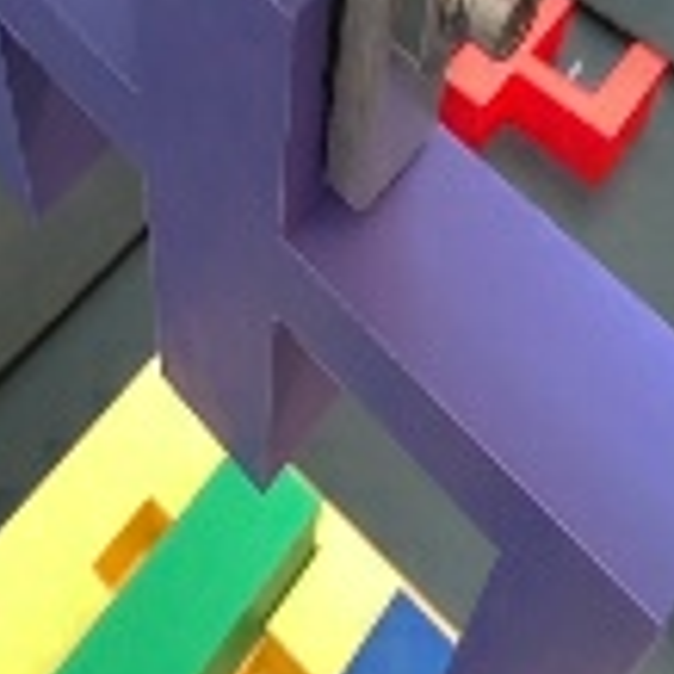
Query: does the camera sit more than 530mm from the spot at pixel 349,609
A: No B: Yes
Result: A
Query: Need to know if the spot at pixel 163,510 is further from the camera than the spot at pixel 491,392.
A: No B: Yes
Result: B
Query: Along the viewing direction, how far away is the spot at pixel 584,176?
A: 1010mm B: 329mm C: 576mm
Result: C
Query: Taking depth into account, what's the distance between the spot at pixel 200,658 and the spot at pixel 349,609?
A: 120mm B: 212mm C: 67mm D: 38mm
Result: C
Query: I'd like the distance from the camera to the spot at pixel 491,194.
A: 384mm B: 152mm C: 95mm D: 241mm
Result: B
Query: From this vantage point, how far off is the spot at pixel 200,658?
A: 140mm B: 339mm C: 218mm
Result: B
